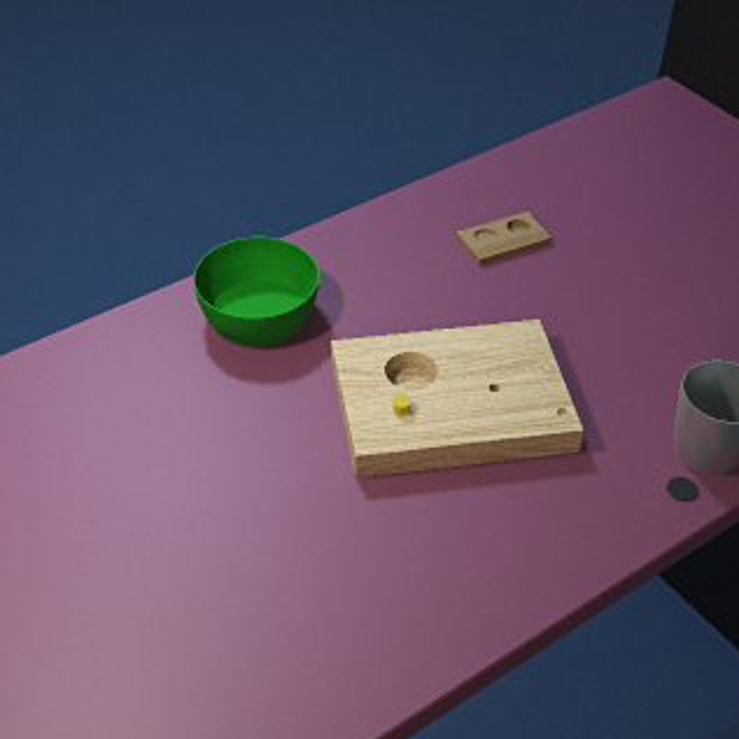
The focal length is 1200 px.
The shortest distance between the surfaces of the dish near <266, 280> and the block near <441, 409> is 4.1 cm.
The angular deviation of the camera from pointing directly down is 45 degrees.
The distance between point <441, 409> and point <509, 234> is 28.4 cm.
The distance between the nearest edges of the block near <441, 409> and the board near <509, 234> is 11.7 cm.
